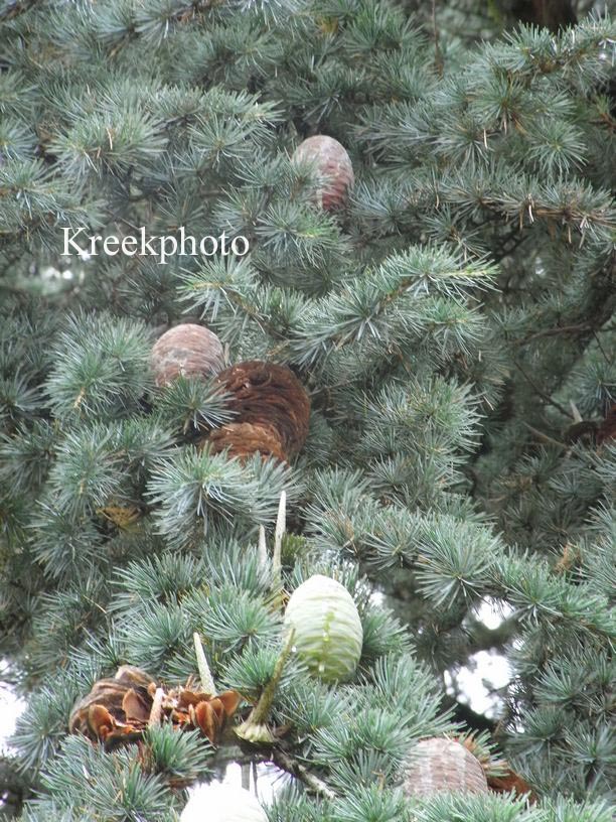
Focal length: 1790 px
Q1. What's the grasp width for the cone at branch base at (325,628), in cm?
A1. 3.9 cm wide.

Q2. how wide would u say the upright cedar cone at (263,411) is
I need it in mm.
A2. 68 mm wide.

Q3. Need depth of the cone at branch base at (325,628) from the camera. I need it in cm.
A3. The depth is 105.3 cm.

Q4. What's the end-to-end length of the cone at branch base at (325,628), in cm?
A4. 6.3 cm or so.

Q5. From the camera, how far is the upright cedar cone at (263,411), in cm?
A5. Roughly 129.1 cm from the viewpoint.

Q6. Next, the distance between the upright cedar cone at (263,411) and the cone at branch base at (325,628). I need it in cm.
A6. approx 27.3 cm

